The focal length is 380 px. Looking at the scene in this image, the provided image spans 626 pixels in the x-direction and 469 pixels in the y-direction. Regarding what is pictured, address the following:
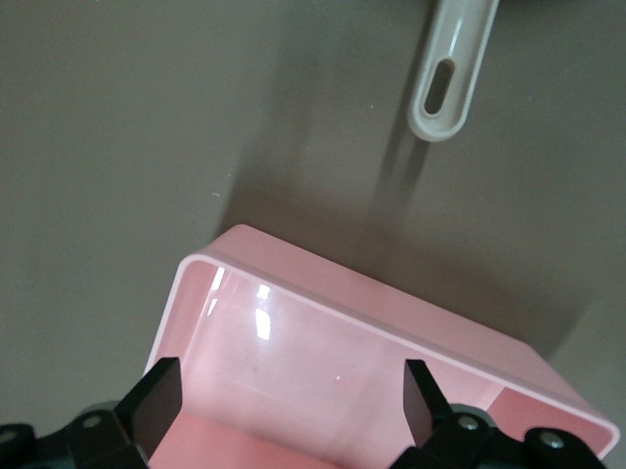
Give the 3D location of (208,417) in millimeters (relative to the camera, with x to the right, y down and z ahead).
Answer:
(-113, 189, 397)

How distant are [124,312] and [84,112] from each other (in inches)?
7.17

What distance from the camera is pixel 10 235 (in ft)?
1.121

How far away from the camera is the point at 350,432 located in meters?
0.395

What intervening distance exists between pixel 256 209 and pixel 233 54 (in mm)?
122

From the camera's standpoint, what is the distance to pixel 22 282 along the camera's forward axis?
0.357 metres

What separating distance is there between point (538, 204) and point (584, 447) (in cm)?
26.0

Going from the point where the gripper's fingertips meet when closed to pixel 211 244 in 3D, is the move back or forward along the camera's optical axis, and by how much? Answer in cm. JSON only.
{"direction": "forward", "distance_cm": 8.5}

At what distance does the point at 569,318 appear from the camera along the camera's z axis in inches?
13.51

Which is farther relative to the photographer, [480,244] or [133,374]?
[133,374]

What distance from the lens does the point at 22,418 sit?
1.342ft

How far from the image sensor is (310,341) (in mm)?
362

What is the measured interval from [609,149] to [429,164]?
0.141m

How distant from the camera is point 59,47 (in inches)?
11.43

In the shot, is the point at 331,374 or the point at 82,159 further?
the point at 331,374

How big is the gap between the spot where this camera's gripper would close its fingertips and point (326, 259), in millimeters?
173

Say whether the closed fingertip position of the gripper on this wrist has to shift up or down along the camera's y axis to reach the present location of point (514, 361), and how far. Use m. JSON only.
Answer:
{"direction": "down", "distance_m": 0.034}

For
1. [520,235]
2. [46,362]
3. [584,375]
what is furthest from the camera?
[46,362]

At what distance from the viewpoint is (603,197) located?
309mm

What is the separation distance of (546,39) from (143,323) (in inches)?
16.38

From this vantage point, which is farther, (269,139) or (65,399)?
(65,399)

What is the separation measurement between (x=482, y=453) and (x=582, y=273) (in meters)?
0.304

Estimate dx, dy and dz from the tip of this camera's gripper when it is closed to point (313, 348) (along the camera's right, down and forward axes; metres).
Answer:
(0.008, 0.043, 0.200)

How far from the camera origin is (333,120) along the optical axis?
0.299 meters

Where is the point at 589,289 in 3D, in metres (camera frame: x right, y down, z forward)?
(0.243, 0.045, 0.334)

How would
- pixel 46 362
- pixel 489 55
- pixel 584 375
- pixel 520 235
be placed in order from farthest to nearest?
pixel 46 362
pixel 584 375
pixel 520 235
pixel 489 55

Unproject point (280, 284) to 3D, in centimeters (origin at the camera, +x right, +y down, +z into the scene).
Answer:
(-2.2, 2.9, 23.7)
